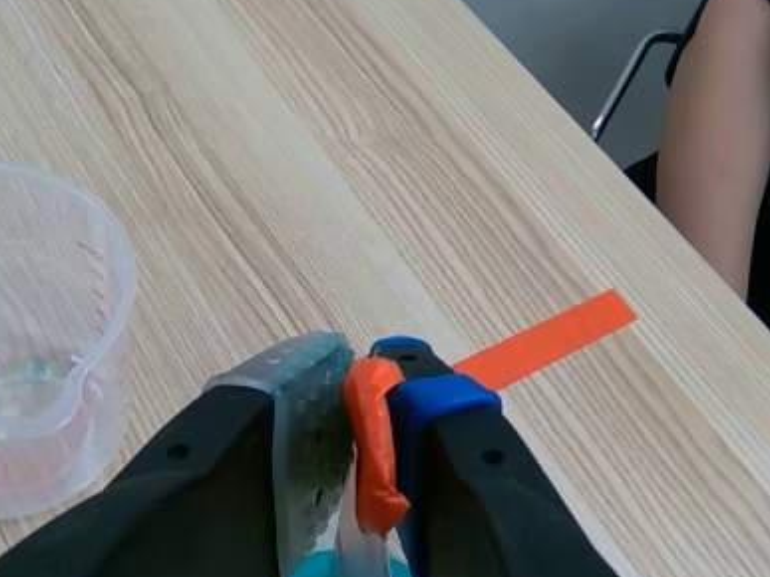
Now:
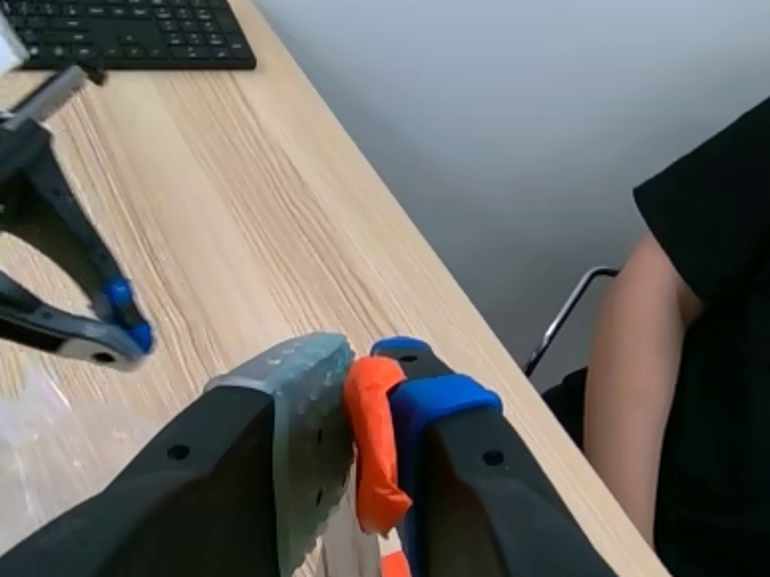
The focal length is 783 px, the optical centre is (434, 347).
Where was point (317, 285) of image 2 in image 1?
[310, 41]
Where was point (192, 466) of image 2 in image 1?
on the gripper
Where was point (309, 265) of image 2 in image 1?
[297, 18]
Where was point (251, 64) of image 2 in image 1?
out of view
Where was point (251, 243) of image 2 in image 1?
out of view
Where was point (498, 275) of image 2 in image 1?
[531, 68]
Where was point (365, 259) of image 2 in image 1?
[370, 8]
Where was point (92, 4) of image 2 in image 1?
out of view
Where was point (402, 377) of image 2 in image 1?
on the gripper
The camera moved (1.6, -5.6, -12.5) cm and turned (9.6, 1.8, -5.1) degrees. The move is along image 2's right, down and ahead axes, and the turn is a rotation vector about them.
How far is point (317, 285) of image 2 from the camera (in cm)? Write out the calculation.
Match in image 1: (310, 41)
Lens distortion: small
Without the rotation = (310, 41) rotated by (-9.6, -1.8, 5.1) degrees = (312, 173)
Parallax in y = 173 - 285 = -112 px
Pixels from centre = 173 - 347 = -174 px
Depth = (focal length × move down - pixels from centre × move ahead) / parallax = (783 × (-5.6) - (-174) × (-12.5)) / (-112) = (-4384.8 - 2175) / (-112) = -6559.8 / (-112) = 58.6 cm
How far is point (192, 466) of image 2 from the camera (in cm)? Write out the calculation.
Match in image 1: it moves with the camera, so can't triangulate
Depth by eye ≈ 8.6 cm
